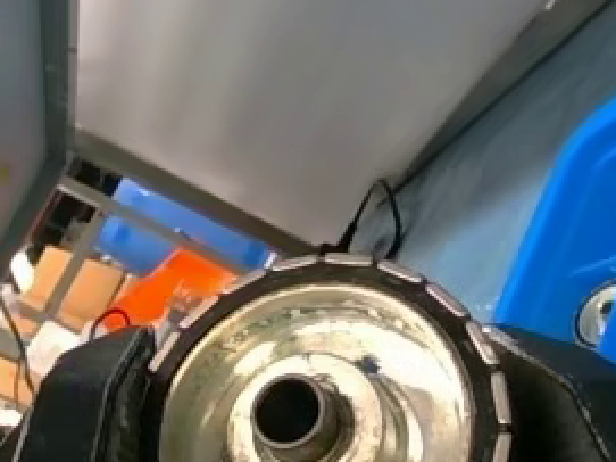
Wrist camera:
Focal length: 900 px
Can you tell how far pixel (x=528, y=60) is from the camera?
About 78.2 centimeters.

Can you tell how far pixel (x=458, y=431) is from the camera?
About 8.3 centimeters.

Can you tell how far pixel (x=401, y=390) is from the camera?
About 8.7 centimeters.

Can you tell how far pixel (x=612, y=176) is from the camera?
About 39.7 centimeters.

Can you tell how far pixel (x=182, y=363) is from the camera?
About 9.2 centimeters.

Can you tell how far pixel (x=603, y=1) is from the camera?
About 67.9 centimeters.

